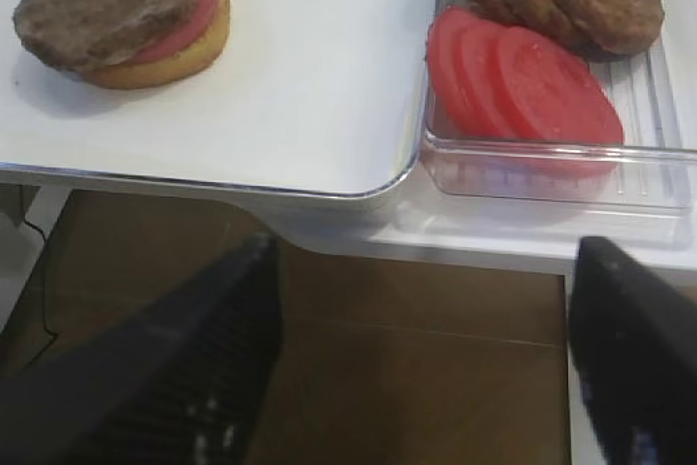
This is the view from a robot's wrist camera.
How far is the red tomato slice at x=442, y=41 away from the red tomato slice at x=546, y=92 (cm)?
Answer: 5.4 cm
